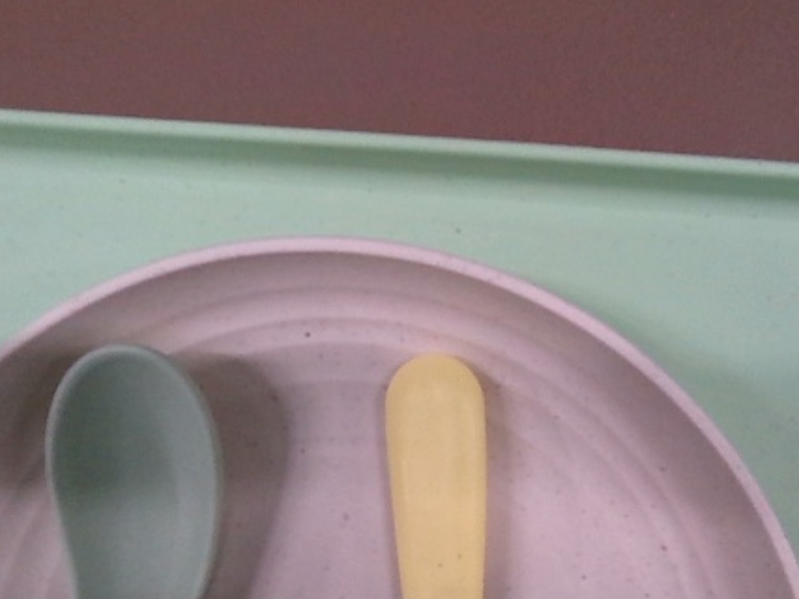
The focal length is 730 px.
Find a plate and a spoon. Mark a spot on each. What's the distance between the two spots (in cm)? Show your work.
Plate: pixel (648, 584), depth ≈ 16.2 cm
Spoon: pixel (133, 440), depth ≈ 14.8 cm
Gap across the image ≈ 11.3 cm
Depth gap = 16.2 − 14.8 = 1.4 cm
Straight-line distance = √(gap across the image² + depth gap²) = √(11.3² + 1.4²) = 11.4 cm
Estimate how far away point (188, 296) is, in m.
0.15
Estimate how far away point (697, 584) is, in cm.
15.7
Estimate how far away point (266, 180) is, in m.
0.17
